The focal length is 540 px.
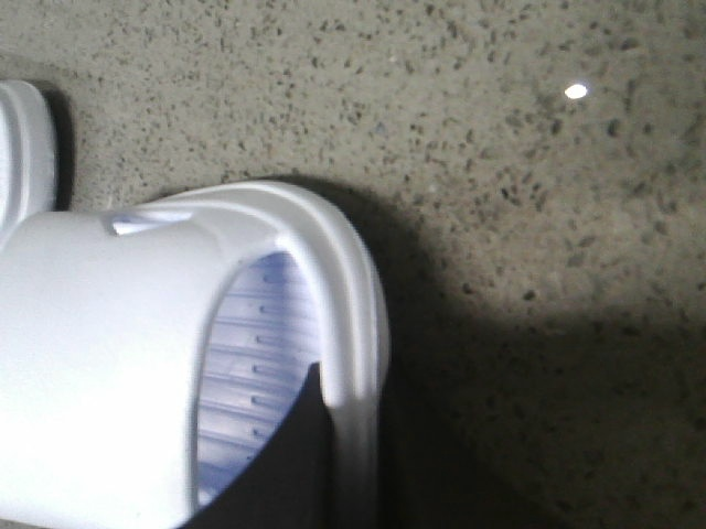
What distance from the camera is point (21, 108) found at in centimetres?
23.1

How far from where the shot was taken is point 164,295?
0.115m

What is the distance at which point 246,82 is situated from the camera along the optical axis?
170 mm

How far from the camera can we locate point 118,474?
111mm

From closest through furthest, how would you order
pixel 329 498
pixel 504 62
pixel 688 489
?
pixel 329 498 < pixel 688 489 < pixel 504 62

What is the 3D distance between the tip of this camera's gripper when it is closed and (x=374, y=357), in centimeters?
2.7

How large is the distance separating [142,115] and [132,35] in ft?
0.110

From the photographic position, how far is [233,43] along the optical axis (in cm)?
17.4

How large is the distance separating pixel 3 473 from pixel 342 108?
0.393 ft

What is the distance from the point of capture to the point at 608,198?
102 mm

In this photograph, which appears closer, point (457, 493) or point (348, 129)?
point (457, 493)

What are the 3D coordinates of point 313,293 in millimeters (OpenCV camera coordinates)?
(-8, 7, 96)

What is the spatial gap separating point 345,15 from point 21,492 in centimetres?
14.0

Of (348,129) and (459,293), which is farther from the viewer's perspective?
(348,129)

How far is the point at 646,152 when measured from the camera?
0.321 feet

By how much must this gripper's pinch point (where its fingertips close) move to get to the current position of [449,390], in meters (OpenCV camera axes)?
(0.020, -0.001, 0.005)

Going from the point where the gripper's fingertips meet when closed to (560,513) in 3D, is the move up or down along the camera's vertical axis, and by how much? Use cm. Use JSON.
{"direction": "down", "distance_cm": 1.9}

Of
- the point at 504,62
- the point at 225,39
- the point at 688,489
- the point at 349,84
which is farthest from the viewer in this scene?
the point at 225,39

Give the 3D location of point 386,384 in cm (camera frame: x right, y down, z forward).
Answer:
(0.5, 2.4, 10.0)

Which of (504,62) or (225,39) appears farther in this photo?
(225,39)

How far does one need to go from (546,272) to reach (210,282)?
69 mm

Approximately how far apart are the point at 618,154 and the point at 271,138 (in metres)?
0.097

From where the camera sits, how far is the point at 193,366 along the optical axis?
106 mm

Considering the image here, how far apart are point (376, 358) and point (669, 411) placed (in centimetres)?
5.2

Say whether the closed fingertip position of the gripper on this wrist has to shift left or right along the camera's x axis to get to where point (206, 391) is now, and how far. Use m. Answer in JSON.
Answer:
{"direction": "left", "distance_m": 0.036}

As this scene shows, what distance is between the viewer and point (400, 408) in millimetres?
90

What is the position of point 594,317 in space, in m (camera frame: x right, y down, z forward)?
(0.045, 0.012, 0.103)
